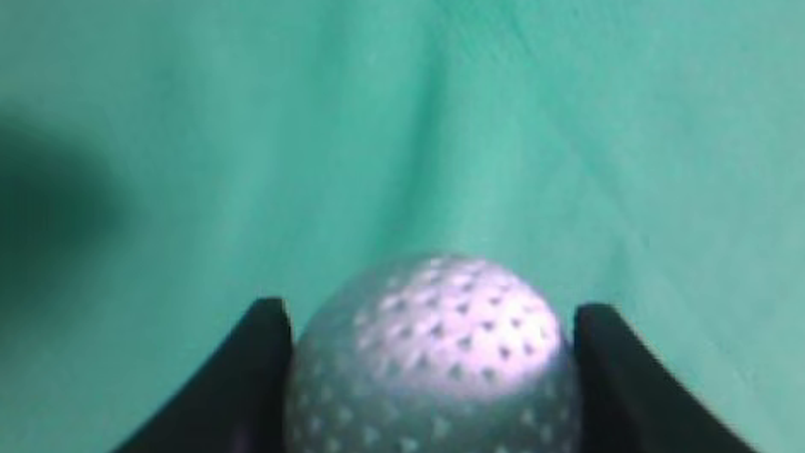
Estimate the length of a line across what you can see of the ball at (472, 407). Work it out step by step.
Actual size ≈ 3.5 cm
Opposite edges: (286, 407), (580, 407)
Size in the image = 580 − 286 = 294 px
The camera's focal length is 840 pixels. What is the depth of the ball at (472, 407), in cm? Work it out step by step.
Depth = focal length × actual size / size in the image = 840 × 3.5 / 294 = 10.0 cm
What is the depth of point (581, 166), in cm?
26.0
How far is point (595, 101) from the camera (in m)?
0.264
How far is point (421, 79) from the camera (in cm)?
26.4
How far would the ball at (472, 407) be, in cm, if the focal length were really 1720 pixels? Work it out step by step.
Depth = focal length × actual size / size in the image = 1720 × 3.5 / 294 = 20.5 cm
